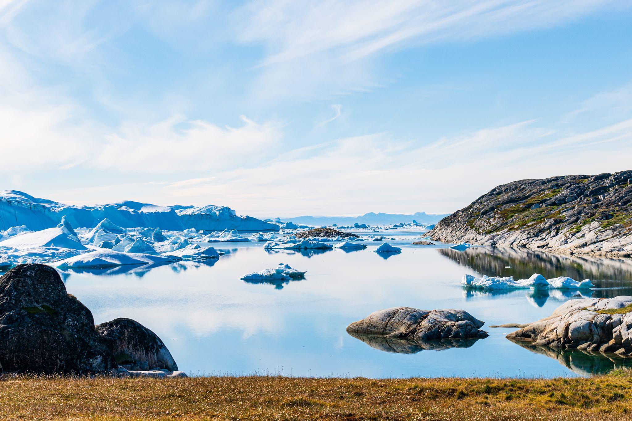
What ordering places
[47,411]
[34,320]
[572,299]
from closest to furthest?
[47,411], [34,320], [572,299]

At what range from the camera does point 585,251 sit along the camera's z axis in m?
78.4

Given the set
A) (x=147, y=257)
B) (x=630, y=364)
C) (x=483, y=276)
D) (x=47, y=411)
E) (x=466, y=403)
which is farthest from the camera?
(x=147, y=257)

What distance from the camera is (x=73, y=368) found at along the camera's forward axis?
55.3 ft

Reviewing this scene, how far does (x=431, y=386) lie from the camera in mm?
15172

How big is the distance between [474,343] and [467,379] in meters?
9.92

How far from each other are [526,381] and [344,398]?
23.5ft

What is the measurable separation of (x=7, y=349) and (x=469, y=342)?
22.5 meters

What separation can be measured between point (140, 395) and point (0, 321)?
785cm

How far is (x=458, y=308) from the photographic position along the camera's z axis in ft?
114

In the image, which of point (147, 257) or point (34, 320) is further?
point (147, 257)

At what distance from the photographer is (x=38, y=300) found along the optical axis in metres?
18.0

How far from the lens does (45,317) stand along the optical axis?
17.5 m

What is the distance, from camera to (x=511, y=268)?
6234 centimetres

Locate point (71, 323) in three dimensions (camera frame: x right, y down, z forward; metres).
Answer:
(-9.82, 4.54, 18.00)

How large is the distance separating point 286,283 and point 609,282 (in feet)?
110

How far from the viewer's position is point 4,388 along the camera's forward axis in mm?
12547

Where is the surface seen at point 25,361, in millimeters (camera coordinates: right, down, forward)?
(-10485, 5462, 16188)

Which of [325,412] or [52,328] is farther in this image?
[52,328]

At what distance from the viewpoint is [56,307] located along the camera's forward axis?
59.6 feet

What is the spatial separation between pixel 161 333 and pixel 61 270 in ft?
155

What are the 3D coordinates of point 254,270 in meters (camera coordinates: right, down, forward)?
(-9.34, 9.03, 67.75)

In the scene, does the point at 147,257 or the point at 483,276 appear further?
the point at 147,257
